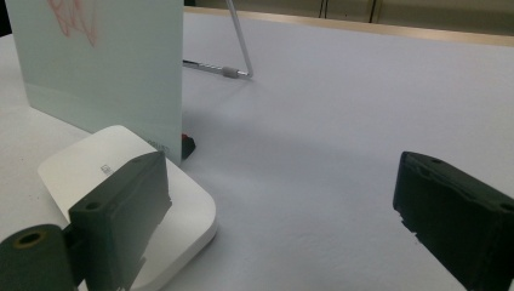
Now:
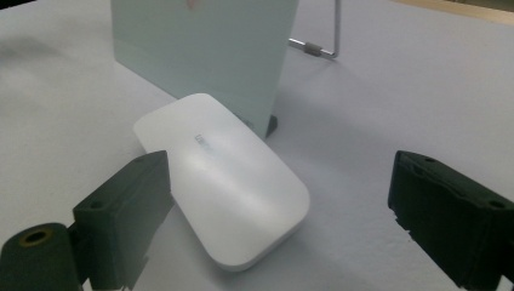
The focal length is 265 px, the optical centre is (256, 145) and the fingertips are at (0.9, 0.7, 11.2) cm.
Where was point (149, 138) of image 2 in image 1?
[54, 178]
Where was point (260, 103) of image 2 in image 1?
[169, 126]
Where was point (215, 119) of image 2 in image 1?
[124, 147]
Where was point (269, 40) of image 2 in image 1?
[165, 64]
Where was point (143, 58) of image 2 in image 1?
[57, 100]
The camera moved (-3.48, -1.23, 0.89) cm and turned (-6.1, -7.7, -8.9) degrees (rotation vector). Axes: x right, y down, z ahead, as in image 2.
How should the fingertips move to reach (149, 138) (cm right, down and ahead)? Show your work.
In image 1: (54, 178)
Lens distortion: small
With the camera's turn undone = (54, 178) rotated by (6.1, 7.7, 8.9) degrees = (105, 122)
Shift in x = 105 - 149 = -44 px
Pixels from centre = 105 - 256 = -151 px
Depth = (focal length * move right - pixels from centre * move ahead) / shift = (265 * (-3.48) - (-151) * 0.89) / (-44) = (-922.2 - (-134.39)) / (-44) = -787.81 / (-44) = 17.9 cm
Right of the camera = (x - centre x) * depth / focal length = (149 - 256) * 17.9 / 265 = -7.2 cm
Down from the camera = (y - centre y) * depth / focal length = (138 - 145) * 17.9 / 265 = -0.5 cm
From the fingertips = (right, down, depth) - fingertips = (-7.2, -0.5, 17.9) - (0.9, 0.7, 11.2) = (-8.1, -1.2, 6.7) cm
Between the fingers? no
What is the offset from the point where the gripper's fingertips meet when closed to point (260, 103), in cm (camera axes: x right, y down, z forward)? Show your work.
In image 1: (169, 126)
Lens distortion: small
With the camera's turn undone = (169, 126) rotated by (6.1, 7.7, 8.9) degrees = (212, 88)
Shift in x = 212 - 260 = -48 px
Pixels from centre = 212 - 256 = -44 px
Depth = (focal length * move right - pixels from centre * move ahead) / shift = (265 * (-3.48) - (-44) * 0.89) / (-48) = (-922.2 - (-39.16)) / (-48) = -883.04 / (-48) = 18.4 cm
Right of the camera = (x - centre x) * depth / focal length = (260 - 256) * 18.4 / 265 = 0.3 cm
Down from the camera = (y - centre y) * depth / focal length = (103 - 145) * 18.4 / 265 = -2.9 cm
From the fingertips = (right, down, depth) - fingertips = (0.3, -2.9, 18.4) - (0.9, 0.7, 11.2) = (-0.6, -3.6, 7.2) cm
Between the fingers? no
